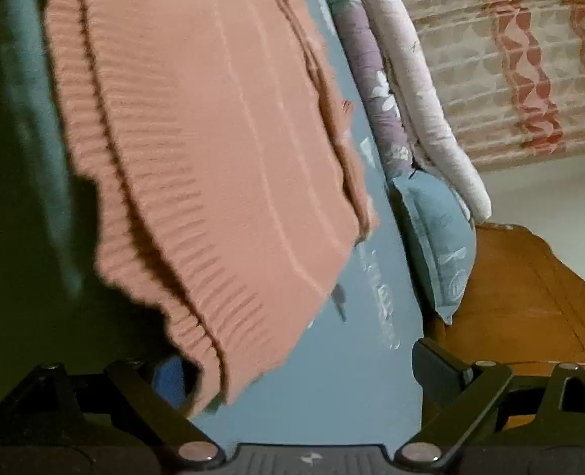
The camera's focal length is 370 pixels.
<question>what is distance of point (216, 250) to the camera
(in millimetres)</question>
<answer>About 185 mm.</answer>
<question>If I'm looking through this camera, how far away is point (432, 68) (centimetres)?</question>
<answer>About 226.4 cm.</answer>
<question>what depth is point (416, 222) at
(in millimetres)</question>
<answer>About 954 mm.</answer>
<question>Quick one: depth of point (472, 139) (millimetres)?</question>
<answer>About 2349 mm.</answer>
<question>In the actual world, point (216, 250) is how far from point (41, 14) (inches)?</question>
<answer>About 5.5 in.</answer>
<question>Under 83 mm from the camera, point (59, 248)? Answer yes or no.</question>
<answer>No.</answer>
